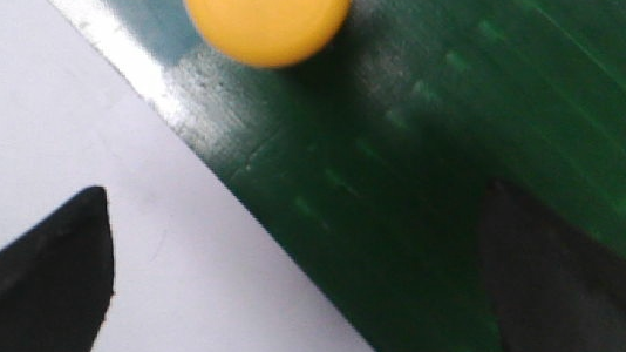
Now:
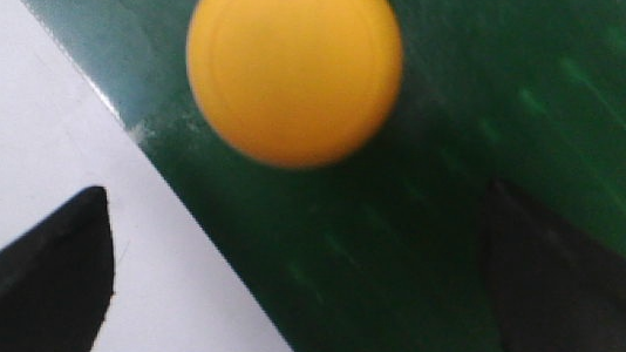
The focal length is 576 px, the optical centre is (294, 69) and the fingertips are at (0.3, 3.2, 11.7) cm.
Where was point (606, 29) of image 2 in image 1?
out of view
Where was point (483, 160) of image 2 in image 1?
[455, 87]
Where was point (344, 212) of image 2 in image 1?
[340, 150]
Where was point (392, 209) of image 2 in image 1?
[382, 142]
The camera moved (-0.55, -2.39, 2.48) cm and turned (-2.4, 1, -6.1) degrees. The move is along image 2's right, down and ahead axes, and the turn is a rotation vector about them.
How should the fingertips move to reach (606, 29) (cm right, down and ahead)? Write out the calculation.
Match in image 1: out of view, so can't triangulate
Depth: about 17.0 cm
Right of the camera = (x - centre x) * depth / focal length = (606 - 294) * 17.0 / 576 = 9.2 cm
Down from the camera = (y - centre y) * depth / focal length = (29 - 69) * 17.0 / 576 = -1.2 cm
Offset = (right, down, depth) - fingertips = (9.2, -1.2, 17.0) - (0.3, 3.2, 11.7) = (8.9, -4.4, 5.3) cm
Between the fingers? no
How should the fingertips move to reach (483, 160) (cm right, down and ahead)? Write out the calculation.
Match in image 1: (455, 87)
Lens distortion: small
With the camera's turn undone = (455, 87) rotated by (2.4, -1, 6.1) degrees = (443, 79)
Parallax in y = 79 - 160 = -81 px
Pixels from centre = 79 - 69 = 10 px
Depth = (focal length * move down - pixels from centre * move ahead) / parallax = (576 * (-2.39) - 10 * 2.48) / (-81) = (-1376.64 - 24.8) / (-81) = -1401.44 / (-81) = 17.3 cm
Right of the camera = (x - centre x) * depth / focal length = (483 - 294) * 17.3 / 576 = 5.7 cm
Down from the camera = (y - centre y) * depth / focal length = (160 - 69) * 17.3 / 576 = 2.7 cm
Offset = (right, down, depth) - fingertips = (5.7, 2.7, 17.3) - (0.3, 3.2, 11.7) = (5.4, -0.5, 5.6) cm
Between the fingers? no
